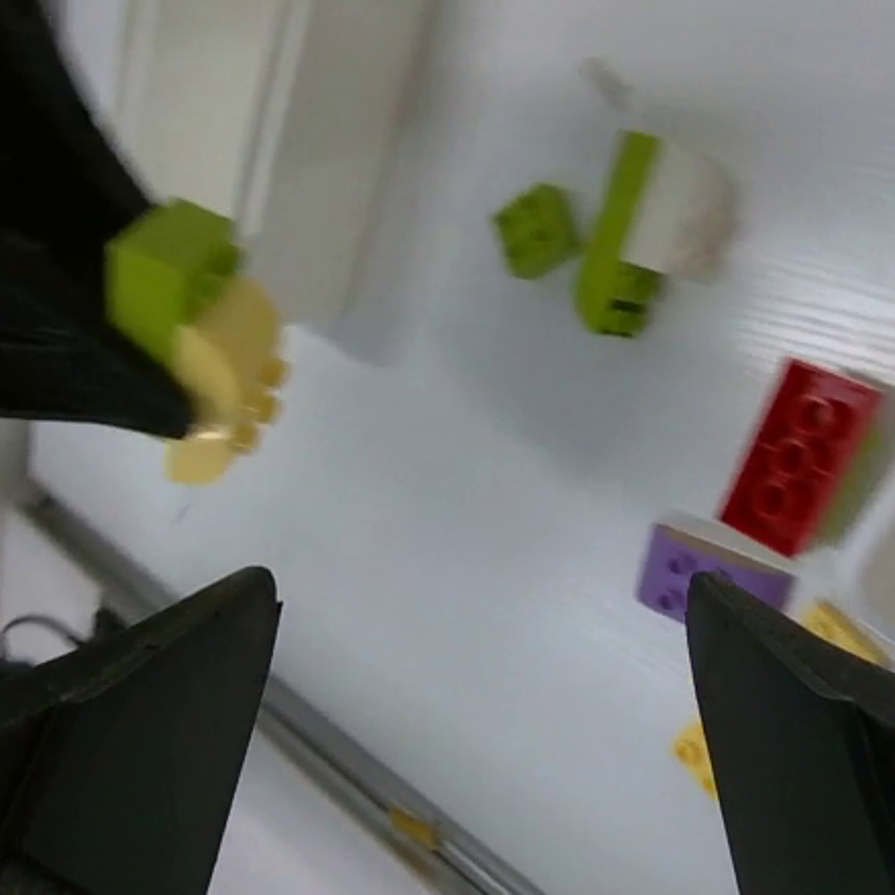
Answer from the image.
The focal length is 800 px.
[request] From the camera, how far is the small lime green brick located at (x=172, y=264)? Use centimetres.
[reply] 20.3 centimetres
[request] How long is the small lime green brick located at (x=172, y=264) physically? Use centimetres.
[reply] 4.1 centimetres
